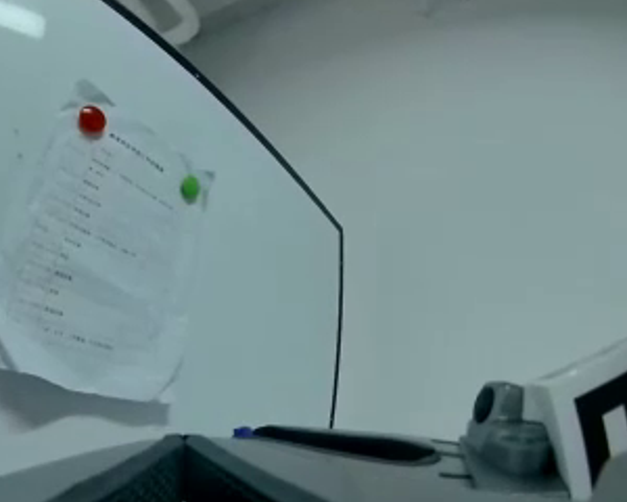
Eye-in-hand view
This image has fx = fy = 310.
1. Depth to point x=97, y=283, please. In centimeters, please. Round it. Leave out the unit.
23
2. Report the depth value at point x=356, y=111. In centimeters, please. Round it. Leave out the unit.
134
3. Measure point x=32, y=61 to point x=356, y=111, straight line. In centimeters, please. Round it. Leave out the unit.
128
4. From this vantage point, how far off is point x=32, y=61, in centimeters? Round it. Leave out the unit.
20
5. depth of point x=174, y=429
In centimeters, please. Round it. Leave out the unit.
29
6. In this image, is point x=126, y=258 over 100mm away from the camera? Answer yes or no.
Yes
